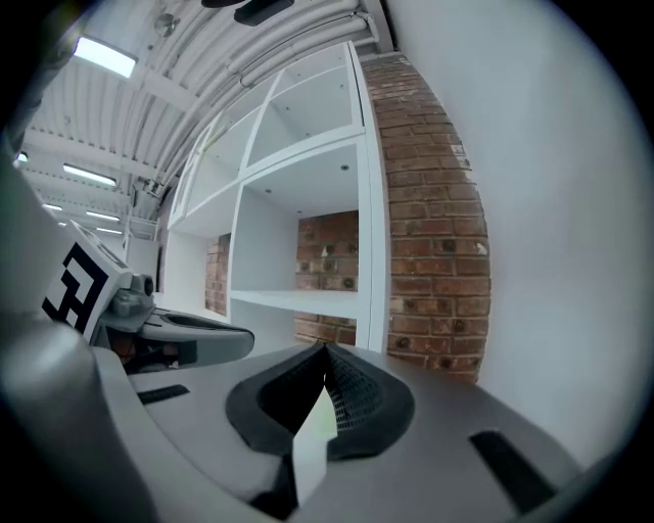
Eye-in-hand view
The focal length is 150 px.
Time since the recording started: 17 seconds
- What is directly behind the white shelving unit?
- A brick wall
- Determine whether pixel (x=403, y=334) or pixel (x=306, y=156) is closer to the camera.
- pixel (x=306, y=156)
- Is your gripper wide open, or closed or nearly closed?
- Closed or nearly closed
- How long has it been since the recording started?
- It has been 17 seconds since the recording started.
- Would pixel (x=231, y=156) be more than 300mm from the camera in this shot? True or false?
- true
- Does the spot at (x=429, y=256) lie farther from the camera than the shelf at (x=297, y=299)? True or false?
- true
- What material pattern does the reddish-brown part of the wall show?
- Brick
